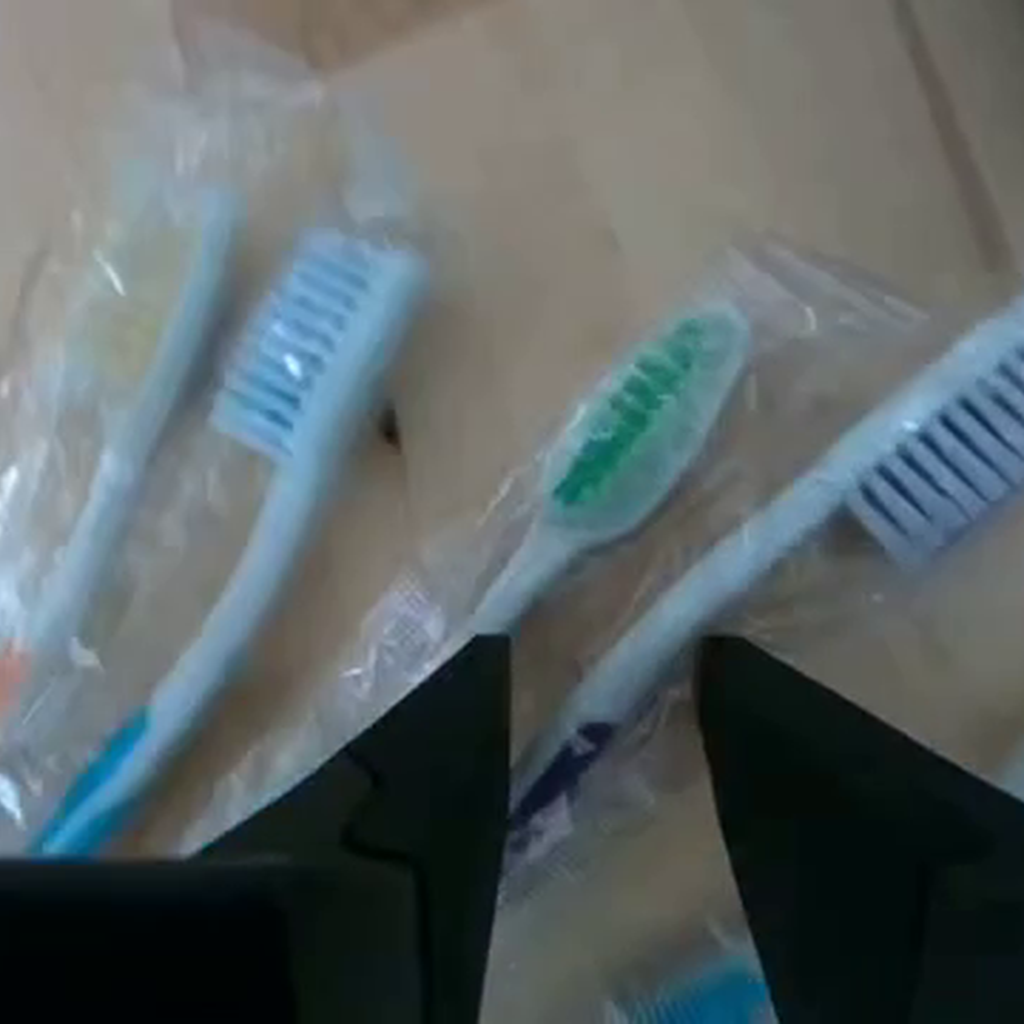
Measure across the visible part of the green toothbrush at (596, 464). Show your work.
Real size ≈ 1.4 cm
Endpoints: (564, 437), (653, 511)
Apparent size = √((653 - 564)² + (511 - 437)²) = 116 px
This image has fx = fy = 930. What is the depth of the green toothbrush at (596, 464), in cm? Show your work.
Distance = focal length × real size / apparent size = 930 × 1.4 / 116 = 11.2 cm
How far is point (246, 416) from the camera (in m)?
0.12
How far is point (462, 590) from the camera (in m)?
0.12
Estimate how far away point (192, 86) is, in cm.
12.7
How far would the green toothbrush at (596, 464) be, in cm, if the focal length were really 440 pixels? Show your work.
Distance = focal length × real size / apparent size = 440 × 1.4 / 116 = 5.3 cm
